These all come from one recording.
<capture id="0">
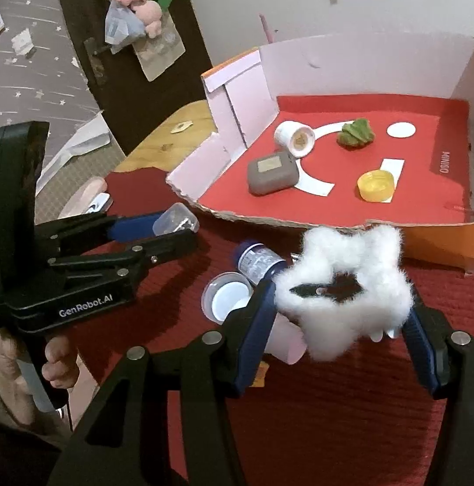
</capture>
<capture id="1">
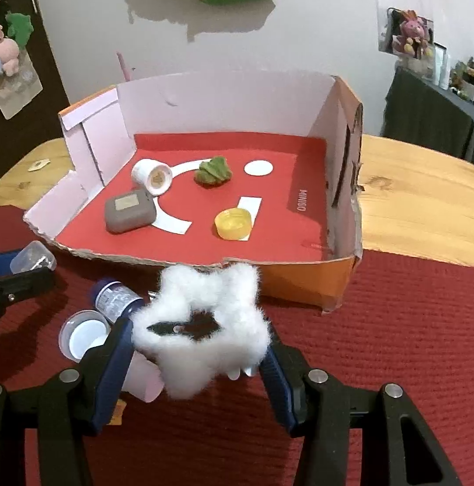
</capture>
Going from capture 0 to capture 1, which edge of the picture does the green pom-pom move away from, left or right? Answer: Right.
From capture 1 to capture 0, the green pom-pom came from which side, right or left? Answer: Left.
